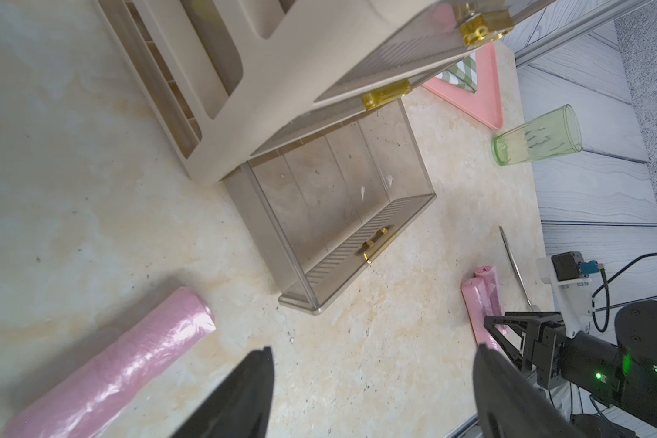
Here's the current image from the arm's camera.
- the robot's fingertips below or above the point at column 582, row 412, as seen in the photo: Above.
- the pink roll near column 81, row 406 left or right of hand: Left.
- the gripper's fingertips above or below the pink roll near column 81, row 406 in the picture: Above.
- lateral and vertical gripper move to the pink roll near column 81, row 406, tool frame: Left by 15.4 cm, then down by 7.9 cm.
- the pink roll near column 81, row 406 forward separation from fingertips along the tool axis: 2.9 cm.
